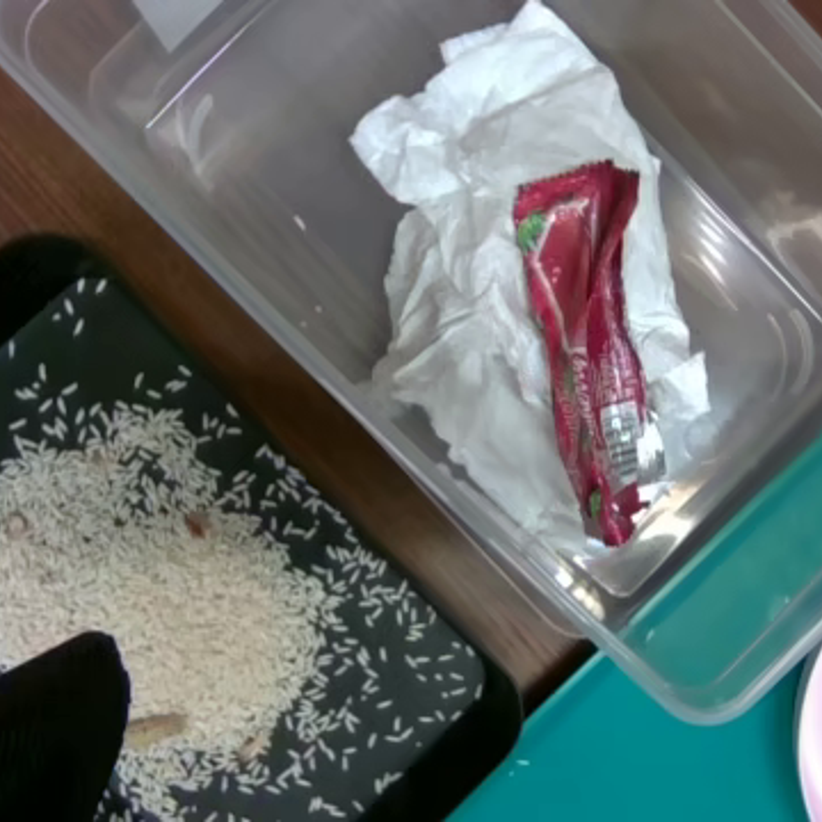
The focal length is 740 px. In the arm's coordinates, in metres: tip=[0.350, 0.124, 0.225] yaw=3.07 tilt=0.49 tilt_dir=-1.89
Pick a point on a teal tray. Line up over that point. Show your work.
Teal tray: pixel (610, 761)
Spot straight below the gripper: (412, 497)
Offset right in the image ≈ 0.091 m
Offset up in the image ≈ -0.118 m
Image right, in the arm's axes = (cos(yaw), sin(yaw)) = (cos(3.07), sin(3.07)) = (-0.997, 0.072)
Image up, in the arm's axes = (-sin(yaw), cos(yaw)) = (-0.072, -0.997)
Move = offset right * image right + offset up * image up = 0.091 * (-0.997, 0.072) + (-0.118) * (-0.072, -0.997) = (-0.082, 0.124) m
Target = tip + move = (0.350, 0.124) + (-0.082, 0.124) = (0.268, 0.248) m
Distance to move = sqrt((-0.082)^2 + 0.124^2) = 0.149 m
Lined up before the move (within 0.02 m)? 0.149 >= 0.02, so no
